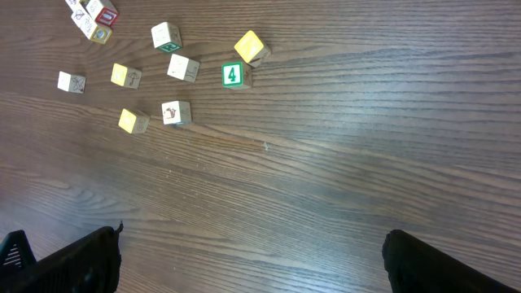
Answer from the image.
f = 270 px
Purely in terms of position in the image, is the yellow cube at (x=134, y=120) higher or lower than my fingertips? In the image, the yellow cube at (x=134, y=120) appears higher than the fingertips.
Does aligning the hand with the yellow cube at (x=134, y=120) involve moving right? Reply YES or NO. NO.
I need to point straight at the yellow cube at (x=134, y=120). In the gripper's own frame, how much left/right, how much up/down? Shift 19.3 cm to the left and 6.4 cm down.
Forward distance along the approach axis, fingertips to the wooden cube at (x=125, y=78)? Approximately 34.4 cm.
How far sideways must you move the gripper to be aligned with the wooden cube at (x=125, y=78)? Close to 21.0 cm to the left.
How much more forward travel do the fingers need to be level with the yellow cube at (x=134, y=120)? About 31.3 cm, forward only.
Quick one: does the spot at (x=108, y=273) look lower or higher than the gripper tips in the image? In the image, the spot at (x=108, y=273) appears lower than the gripper tips.
